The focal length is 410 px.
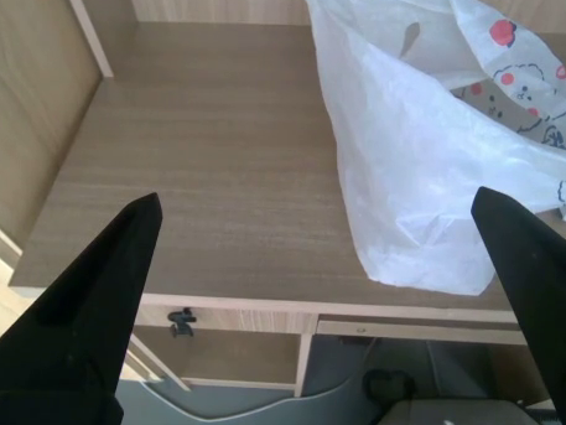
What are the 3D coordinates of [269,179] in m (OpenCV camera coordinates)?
(-0.018, -0.038, 0.487)

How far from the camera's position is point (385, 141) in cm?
31.1

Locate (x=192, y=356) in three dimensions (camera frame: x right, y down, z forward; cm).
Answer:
(-21.0, 33.2, 93.7)

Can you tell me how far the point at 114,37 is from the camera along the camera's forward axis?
583mm

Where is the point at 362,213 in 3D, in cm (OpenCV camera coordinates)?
(7.2, 0.2, 38.3)

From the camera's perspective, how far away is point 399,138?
0.990ft

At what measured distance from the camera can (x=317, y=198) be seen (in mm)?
473

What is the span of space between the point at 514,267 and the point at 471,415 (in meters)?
1.029

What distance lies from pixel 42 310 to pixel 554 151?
0.302m

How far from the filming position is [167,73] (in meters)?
0.596

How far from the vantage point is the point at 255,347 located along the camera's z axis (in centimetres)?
95.5

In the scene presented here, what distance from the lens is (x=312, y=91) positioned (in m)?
0.581

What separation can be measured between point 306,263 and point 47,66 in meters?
0.377

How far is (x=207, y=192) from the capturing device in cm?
47.4

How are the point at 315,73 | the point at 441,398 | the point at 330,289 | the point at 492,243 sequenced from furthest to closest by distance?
the point at 441,398, the point at 315,73, the point at 330,289, the point at 492,243

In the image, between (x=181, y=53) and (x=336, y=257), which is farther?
(x=181, y=53)

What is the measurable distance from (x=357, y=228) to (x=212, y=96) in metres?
0.298

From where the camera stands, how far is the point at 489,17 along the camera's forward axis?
0.414 meters

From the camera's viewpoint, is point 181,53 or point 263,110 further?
point 181,53

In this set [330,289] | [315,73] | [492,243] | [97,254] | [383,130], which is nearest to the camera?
[97,254]

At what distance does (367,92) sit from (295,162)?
203 millimetres

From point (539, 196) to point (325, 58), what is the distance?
21.5 centimetres
